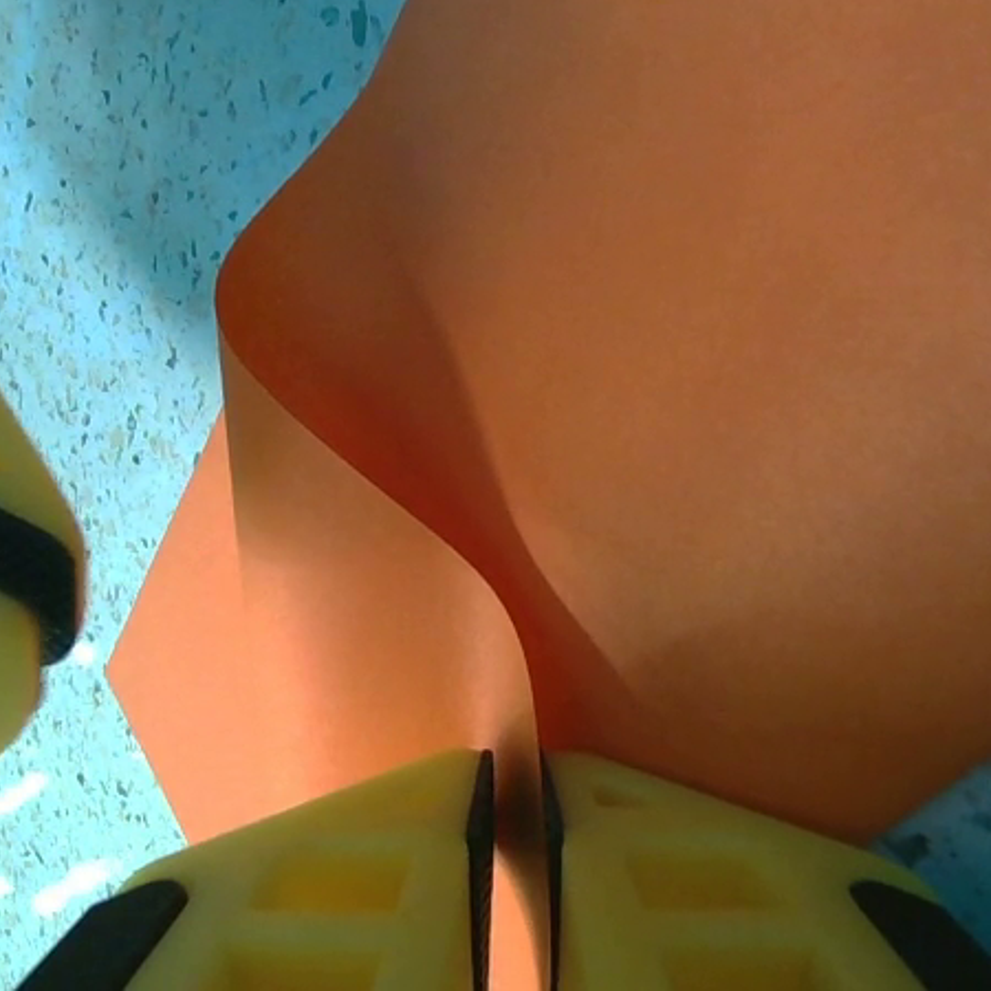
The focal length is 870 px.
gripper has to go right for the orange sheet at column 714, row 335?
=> Yes.
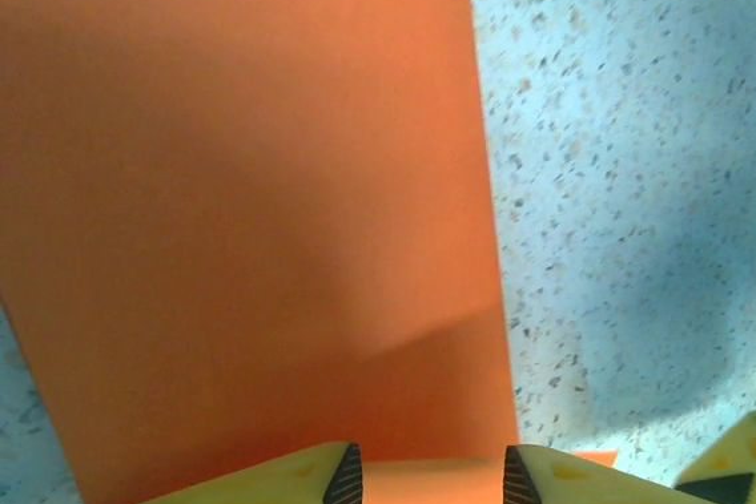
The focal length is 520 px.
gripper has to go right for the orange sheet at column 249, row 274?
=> No.
